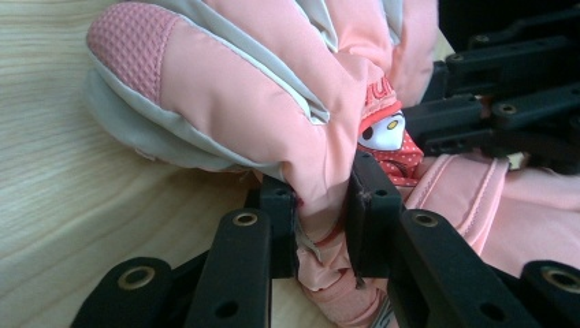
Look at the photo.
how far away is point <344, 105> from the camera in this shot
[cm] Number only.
8.0
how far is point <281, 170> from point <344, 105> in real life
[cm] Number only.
2.4
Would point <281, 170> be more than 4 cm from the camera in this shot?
Yes.
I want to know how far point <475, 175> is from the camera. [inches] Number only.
3.9
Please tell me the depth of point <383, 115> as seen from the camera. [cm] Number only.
9.4
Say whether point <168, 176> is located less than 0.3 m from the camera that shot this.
Yes.
